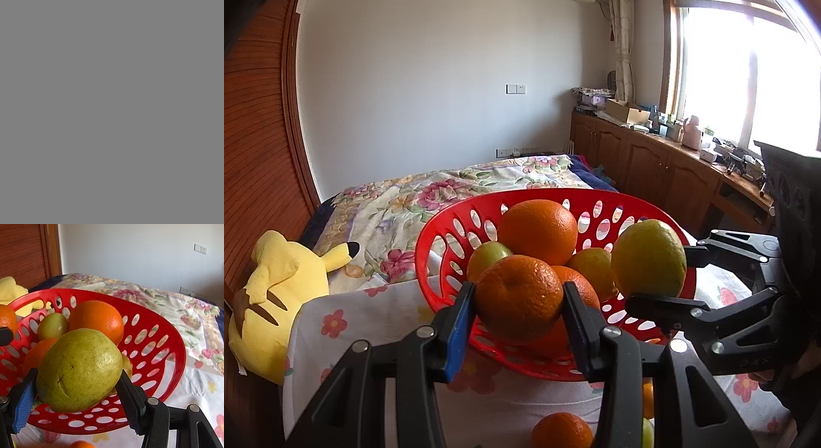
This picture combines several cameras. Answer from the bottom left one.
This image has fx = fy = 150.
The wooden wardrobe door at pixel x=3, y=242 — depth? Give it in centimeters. From where the picture was taken, the wooden wardrobe door at pixel x=3, y=242 is about 59.8 centimeters away.
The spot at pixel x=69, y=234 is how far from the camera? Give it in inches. From where the picture was taken, the spot at pixel x=69, y=234 is about 67.1 inches away.
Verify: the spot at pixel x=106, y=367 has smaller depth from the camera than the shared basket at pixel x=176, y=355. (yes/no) Yes
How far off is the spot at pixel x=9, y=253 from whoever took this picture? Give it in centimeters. The distance between the lens and the spot at pixel x=9, y=253 is 68.2 centimeters.
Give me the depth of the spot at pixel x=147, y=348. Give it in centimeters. The depth of the spot at pixel x=147, y=348 is 21.4 centimeters.
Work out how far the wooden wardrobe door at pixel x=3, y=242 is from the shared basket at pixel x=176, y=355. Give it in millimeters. The direct distance between the wooden wardrobe door at pixel x=3, y=242 and the shared basket at pixel x=176, y=355 works out to 1017 millimeters.
